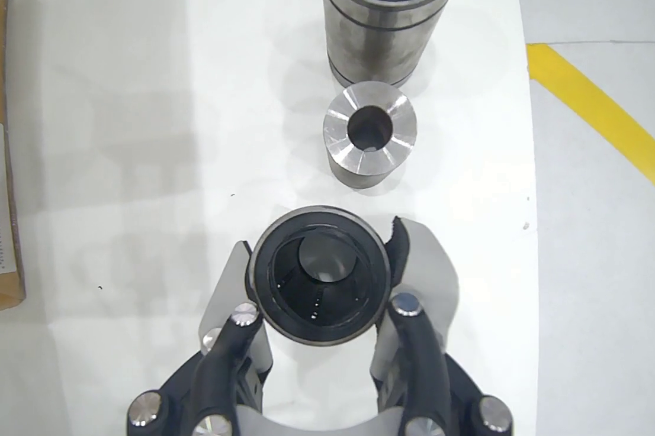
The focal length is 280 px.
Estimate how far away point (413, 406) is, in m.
0.063
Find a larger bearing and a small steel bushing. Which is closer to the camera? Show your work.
Larger bearing: pixel (390, 7), depth ≈ 9.0 cm
Small steel bushing: pixel (370, 140), depth ≈ 11.9 cm
Comparison: 9.0 < 11.9
Closer to the camera: larger bearing
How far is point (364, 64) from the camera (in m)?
0.128
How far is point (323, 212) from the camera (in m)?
0.099
